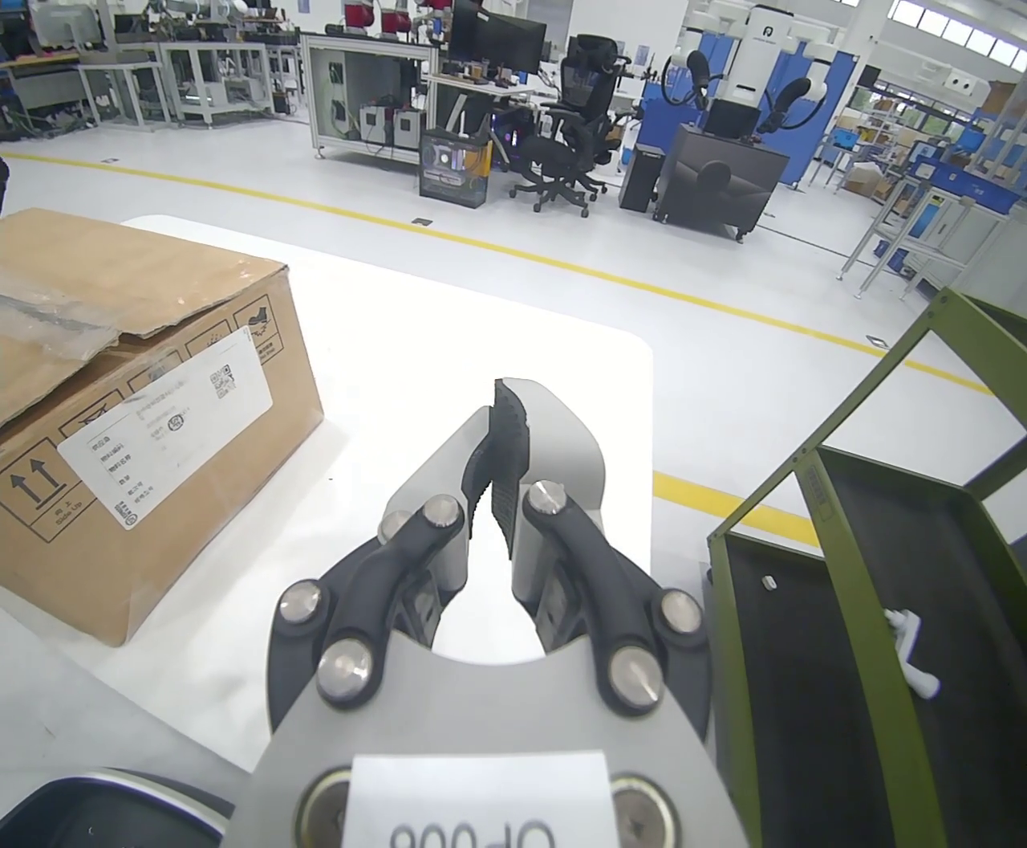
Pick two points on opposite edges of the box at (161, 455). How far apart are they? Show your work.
True span ≈ 26.4 cm
Endpoints: (161, 236), (161, 597)
Apparent span = 597 - 236 = 361 px
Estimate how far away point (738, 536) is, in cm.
99.7
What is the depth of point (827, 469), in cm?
70.6
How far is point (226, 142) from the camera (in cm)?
333.6
